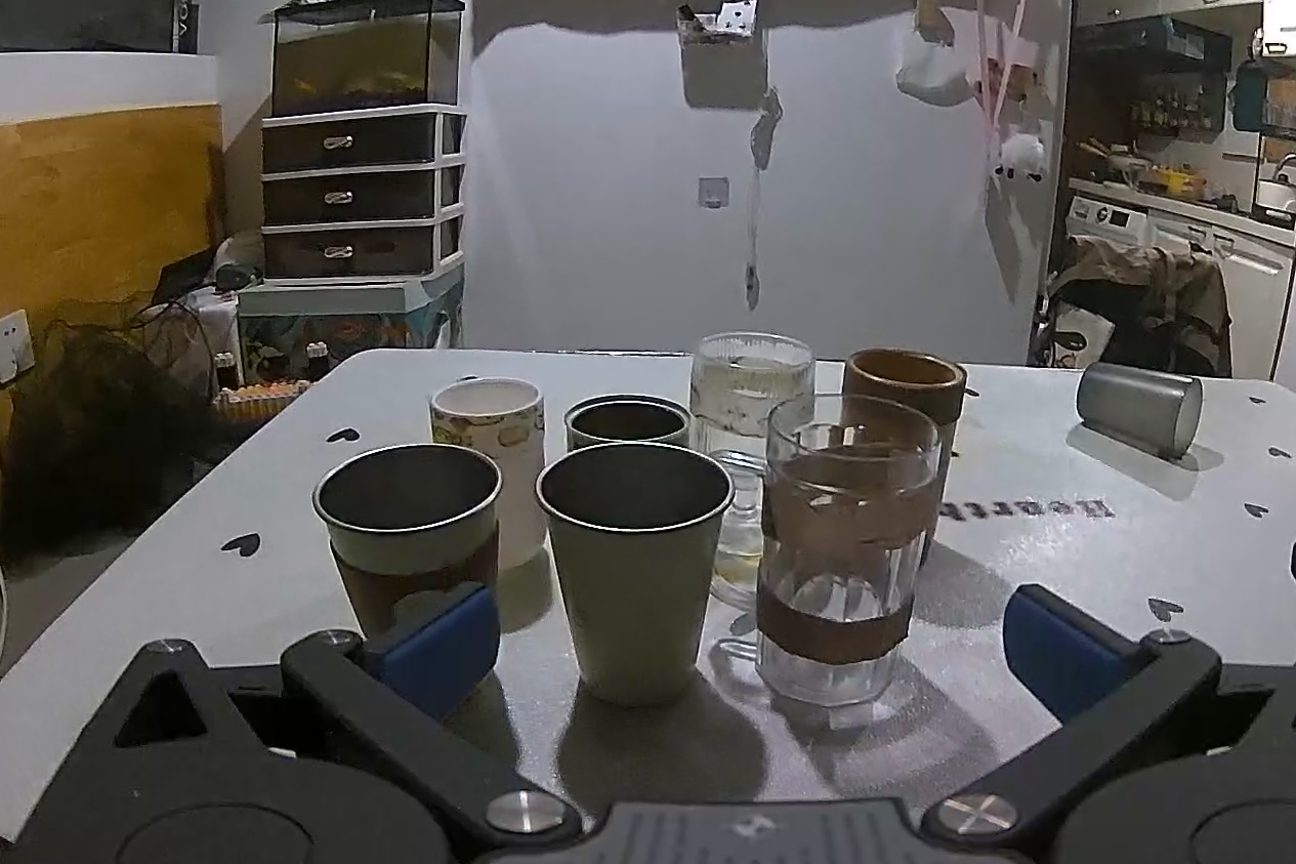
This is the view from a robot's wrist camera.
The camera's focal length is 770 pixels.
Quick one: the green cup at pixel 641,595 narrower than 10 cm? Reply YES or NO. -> YES
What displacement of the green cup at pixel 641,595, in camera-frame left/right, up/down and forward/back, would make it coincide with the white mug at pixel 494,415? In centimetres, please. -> 8.9 cm left; 7.2 cm up; 8.4 cm forward
